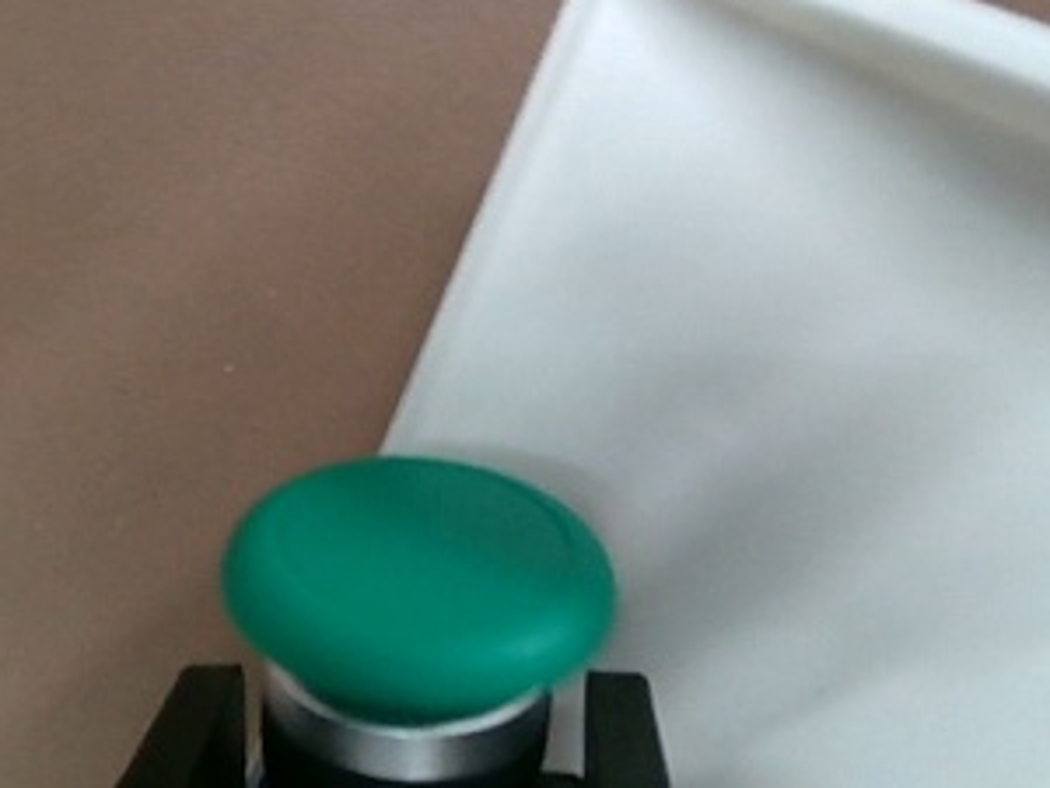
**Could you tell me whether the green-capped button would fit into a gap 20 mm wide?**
No

